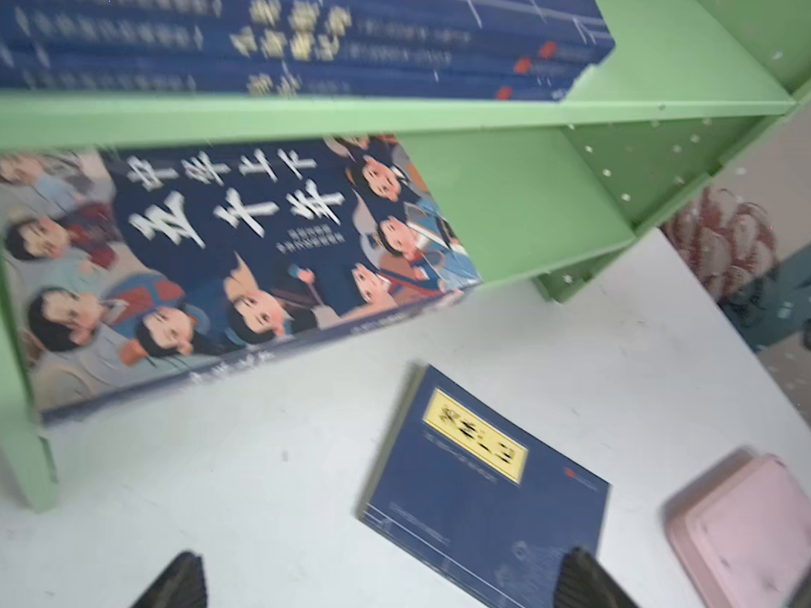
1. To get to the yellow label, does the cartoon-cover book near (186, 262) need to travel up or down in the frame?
Down
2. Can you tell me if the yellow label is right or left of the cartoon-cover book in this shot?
Right
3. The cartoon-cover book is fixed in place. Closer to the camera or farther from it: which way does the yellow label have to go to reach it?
Closer
